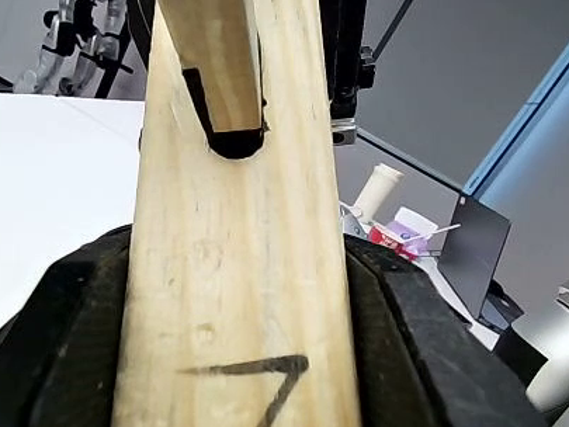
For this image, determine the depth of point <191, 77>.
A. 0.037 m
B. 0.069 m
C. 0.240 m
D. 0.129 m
B

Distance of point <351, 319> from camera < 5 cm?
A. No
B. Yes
A

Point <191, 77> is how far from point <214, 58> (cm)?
0.6 cm

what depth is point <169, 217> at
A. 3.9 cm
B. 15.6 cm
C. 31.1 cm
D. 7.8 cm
D

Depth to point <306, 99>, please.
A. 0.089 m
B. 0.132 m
A

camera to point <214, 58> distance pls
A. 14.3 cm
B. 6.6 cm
B

